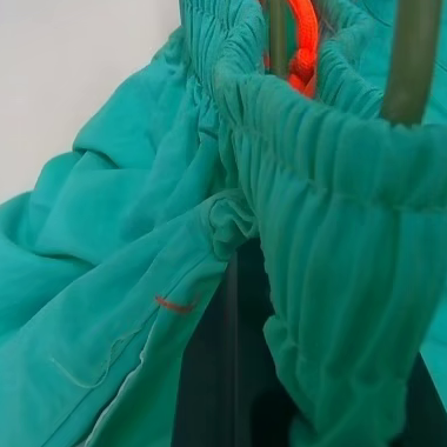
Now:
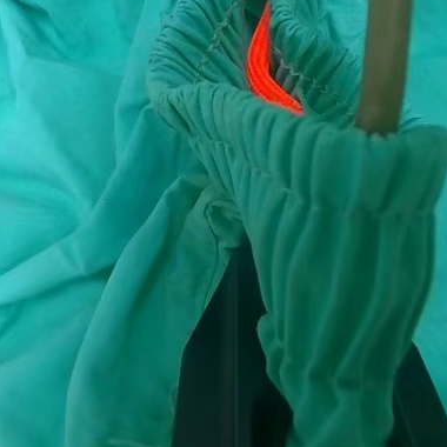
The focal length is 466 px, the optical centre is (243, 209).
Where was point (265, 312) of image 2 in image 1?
on the gripper
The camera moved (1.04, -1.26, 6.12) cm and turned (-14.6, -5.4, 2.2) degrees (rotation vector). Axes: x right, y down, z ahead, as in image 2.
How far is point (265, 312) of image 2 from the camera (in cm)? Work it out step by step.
In image 1: it moves with the camera, so can't triangulate
Estimated depth ~ 6.4 cm
